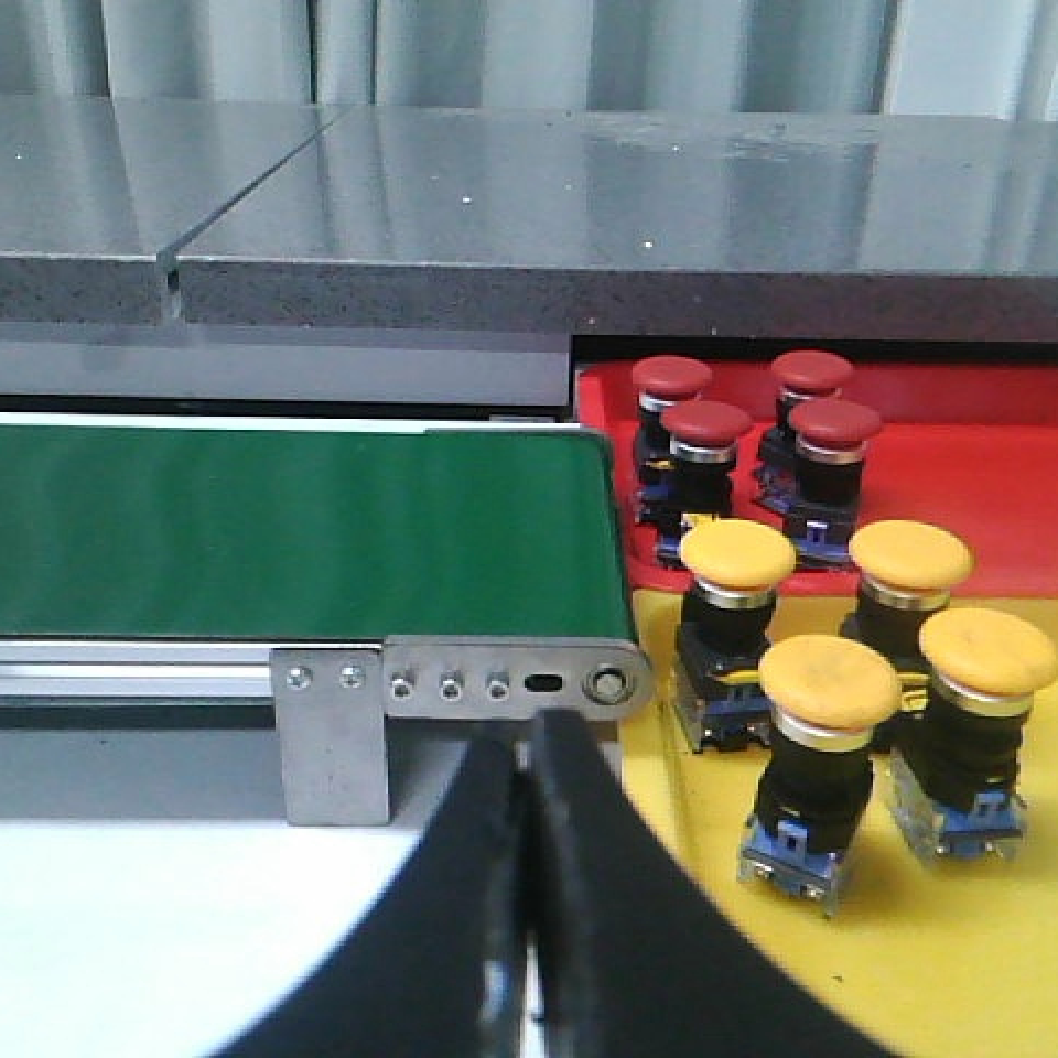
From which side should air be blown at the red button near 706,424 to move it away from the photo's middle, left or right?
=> Left
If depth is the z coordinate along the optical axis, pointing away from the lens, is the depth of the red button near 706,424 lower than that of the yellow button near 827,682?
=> No
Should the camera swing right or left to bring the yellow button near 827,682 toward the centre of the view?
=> Right
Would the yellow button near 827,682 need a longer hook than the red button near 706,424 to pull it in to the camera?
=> No
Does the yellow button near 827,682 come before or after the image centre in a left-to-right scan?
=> After
